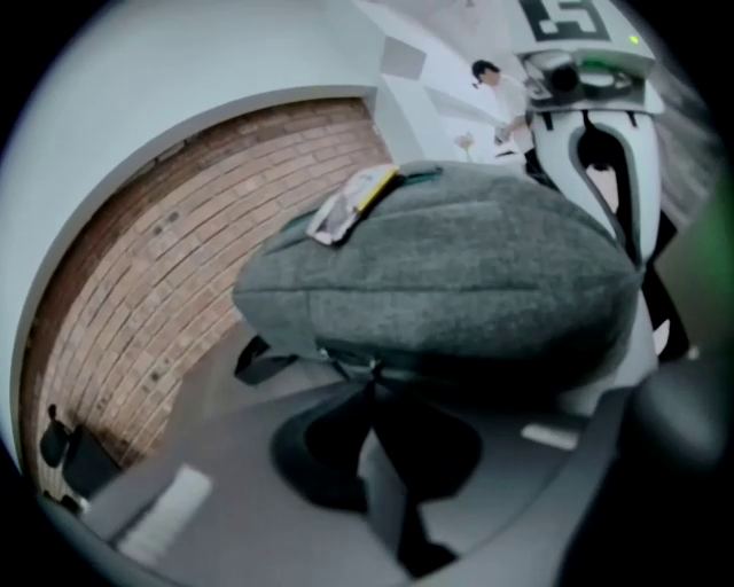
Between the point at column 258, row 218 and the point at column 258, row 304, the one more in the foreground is the point at column 258, row 304.
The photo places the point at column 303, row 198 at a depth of 61.1 centimeters.
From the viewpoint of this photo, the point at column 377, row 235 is 8.6 centimeters away.
